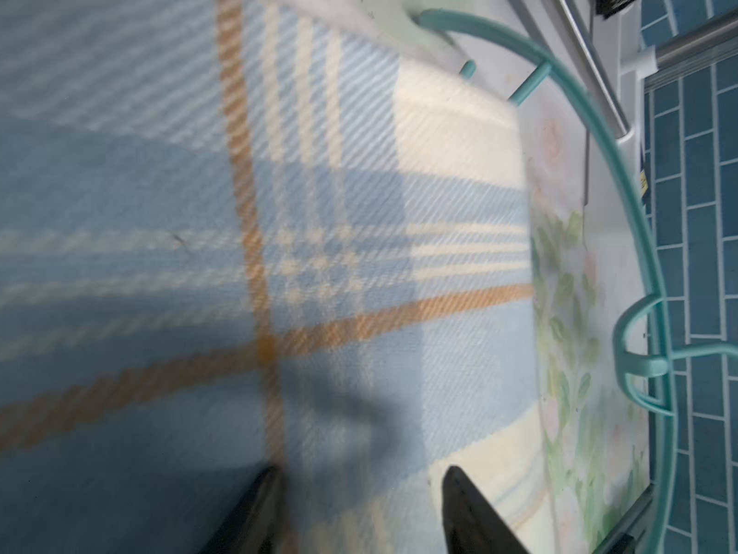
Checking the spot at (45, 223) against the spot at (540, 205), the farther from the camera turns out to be the spot at (540, 205).
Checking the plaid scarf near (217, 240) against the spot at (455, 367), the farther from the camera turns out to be the spot at (455, 367).
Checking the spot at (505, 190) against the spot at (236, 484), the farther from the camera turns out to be the spot at (505, 190).
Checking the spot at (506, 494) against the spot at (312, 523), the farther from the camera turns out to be the spot at (506, 494).
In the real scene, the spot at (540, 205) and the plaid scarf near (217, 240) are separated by 29.4 cm, point to point.
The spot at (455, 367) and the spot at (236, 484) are 8.3 cm apart.
